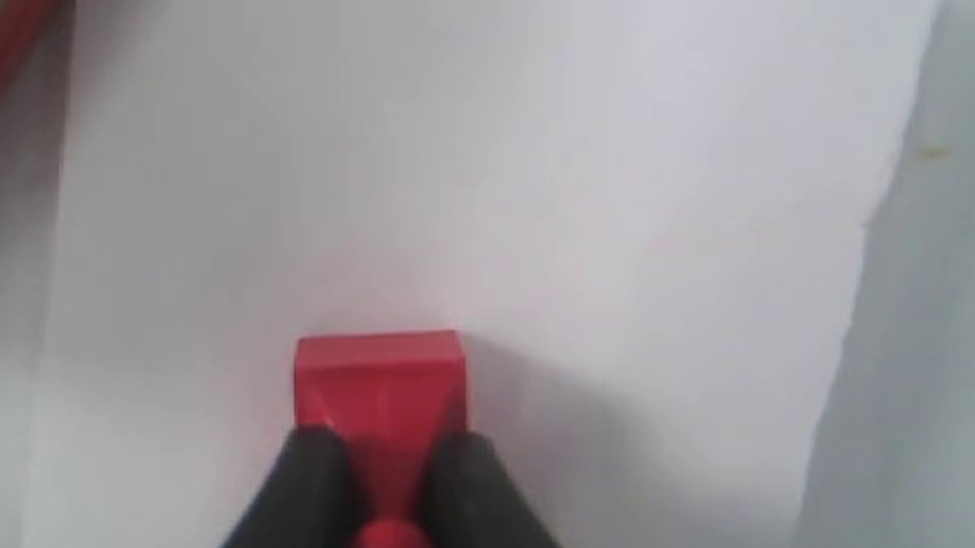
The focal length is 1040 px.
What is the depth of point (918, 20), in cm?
12.4
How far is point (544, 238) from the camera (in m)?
0.13
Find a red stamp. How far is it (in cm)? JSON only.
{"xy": [377, 381], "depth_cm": 11.9}
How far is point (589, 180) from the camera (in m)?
0.13
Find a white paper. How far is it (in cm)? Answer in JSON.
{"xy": [550, 155], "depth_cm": 12.6}
